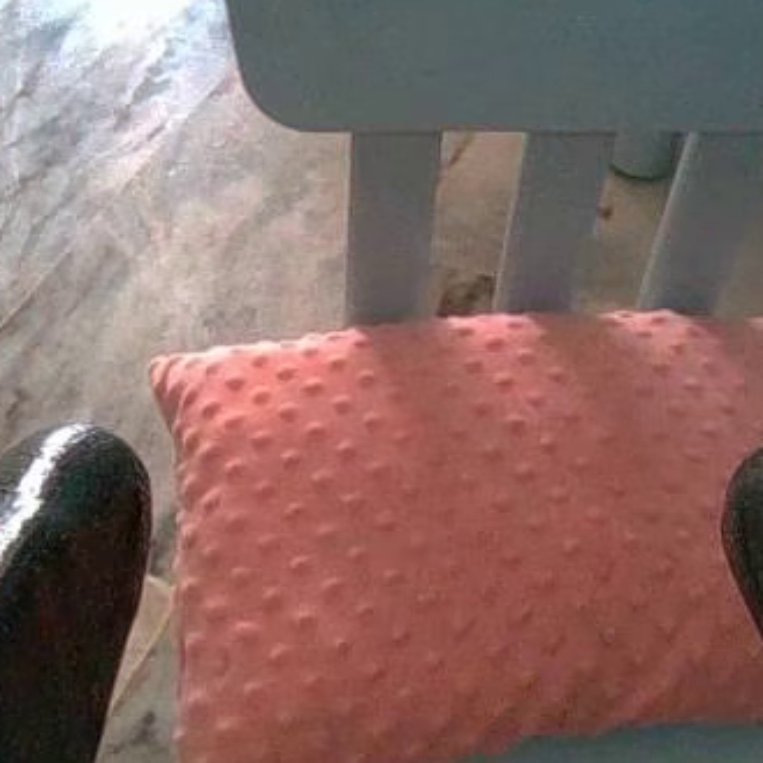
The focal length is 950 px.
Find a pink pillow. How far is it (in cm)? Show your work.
Location: (448, 546)
Opposite edges: (513, 315), (573, 733)
Span in pixels = √((573 − 513)² + (733 − 315)²) = 422 px
True span ≈ 22.0 cm
Distance = focal length × true span ÷ span in pixels = 950 × 22.0 ÷ 422 = 49.5 cm
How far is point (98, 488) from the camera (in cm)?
9.0
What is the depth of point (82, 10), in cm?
115.3
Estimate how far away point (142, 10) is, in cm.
115.8
